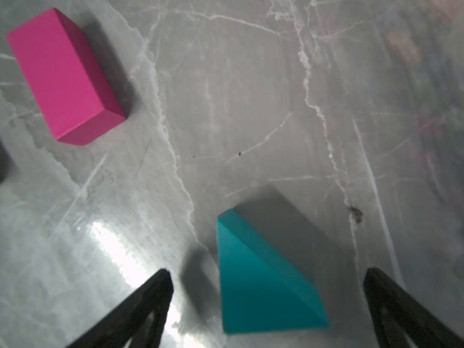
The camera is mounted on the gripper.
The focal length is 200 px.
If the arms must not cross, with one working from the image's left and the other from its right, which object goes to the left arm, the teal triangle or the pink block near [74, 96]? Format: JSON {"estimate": "the pink block"}
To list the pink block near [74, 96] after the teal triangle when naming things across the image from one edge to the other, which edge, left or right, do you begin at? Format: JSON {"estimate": "right"}
